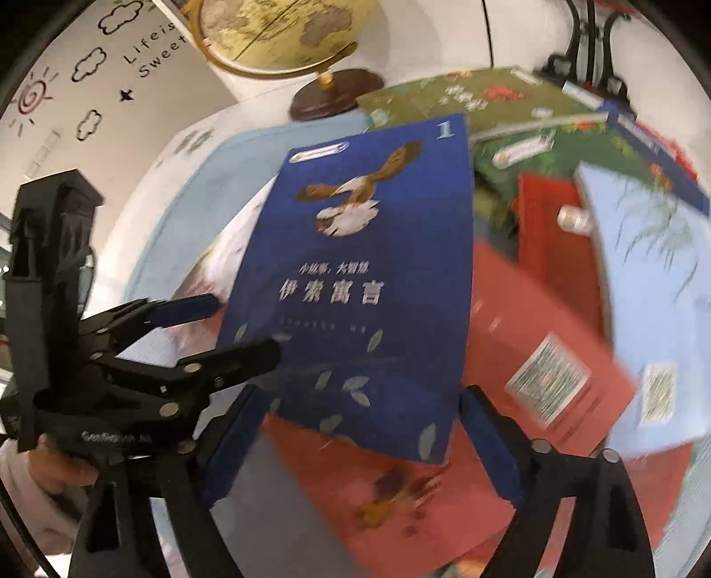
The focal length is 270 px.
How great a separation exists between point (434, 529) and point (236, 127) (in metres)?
0.550

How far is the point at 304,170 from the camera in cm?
21.4

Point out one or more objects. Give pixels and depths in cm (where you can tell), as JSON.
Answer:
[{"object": "pale blue book", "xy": [644, 289]}, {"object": "printed code label", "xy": [549, 379], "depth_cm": 9.2}]

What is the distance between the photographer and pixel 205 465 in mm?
59

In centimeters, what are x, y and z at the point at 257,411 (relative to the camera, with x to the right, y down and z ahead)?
(-4.1, 5.0, 10.0)

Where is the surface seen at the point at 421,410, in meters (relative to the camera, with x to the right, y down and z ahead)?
(0.029, 0.053, 0.111)

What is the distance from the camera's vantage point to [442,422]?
10.5cm

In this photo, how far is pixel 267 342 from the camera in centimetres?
12.2

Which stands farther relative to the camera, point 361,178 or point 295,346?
point 361,178

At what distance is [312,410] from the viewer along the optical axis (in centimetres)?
13.5

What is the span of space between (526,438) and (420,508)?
69 millimetres

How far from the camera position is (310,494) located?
12.1 cm

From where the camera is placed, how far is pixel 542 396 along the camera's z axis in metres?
0.091

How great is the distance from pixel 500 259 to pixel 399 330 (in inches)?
2.43

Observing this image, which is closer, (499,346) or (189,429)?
(189,429)

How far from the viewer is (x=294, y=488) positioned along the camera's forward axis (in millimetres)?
129

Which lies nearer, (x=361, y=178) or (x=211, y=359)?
(x=211, y=359)

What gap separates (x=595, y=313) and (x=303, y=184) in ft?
0.701
